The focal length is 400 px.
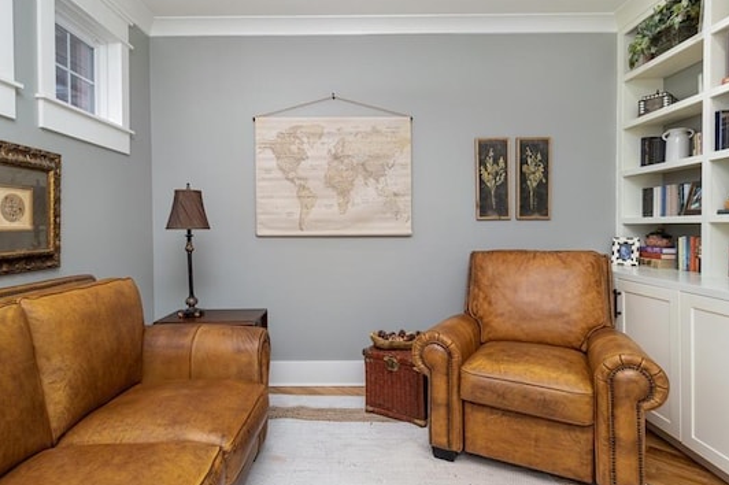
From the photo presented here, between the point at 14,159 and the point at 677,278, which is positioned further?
the point at 677,278

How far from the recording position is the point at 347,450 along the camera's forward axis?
206cm

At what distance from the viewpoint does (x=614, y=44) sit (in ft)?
9.77

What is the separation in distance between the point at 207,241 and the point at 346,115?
1372 mm

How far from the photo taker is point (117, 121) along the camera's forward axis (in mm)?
2467

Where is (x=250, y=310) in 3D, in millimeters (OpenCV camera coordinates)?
(-802, 471, 2723)

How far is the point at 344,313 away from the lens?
9.62 feet

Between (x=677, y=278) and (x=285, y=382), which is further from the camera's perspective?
(x=285, y=382)

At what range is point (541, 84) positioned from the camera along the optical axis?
9.72 feet

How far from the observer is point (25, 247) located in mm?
1692

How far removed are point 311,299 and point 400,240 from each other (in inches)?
30.9

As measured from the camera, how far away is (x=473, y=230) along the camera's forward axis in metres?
2.96

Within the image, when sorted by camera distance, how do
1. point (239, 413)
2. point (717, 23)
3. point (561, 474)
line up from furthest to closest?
point (717, 23) → point (561, 474) → point (239, 413)

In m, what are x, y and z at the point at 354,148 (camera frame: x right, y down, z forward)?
(-0.08, -0.68, 2.86)

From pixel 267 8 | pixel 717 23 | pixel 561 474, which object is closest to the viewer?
pixel 561 474

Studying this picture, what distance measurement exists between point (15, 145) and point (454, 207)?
254cm

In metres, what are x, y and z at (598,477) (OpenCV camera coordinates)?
(0.97, 0.98, 1.74)

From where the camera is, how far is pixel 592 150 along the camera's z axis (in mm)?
2988

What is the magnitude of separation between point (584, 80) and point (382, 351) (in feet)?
7.94

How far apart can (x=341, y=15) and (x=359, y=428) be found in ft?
8.91

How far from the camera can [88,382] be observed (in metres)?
1.43

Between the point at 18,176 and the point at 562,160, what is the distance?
10.7 feet

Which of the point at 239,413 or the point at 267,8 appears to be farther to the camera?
the point at 267,8
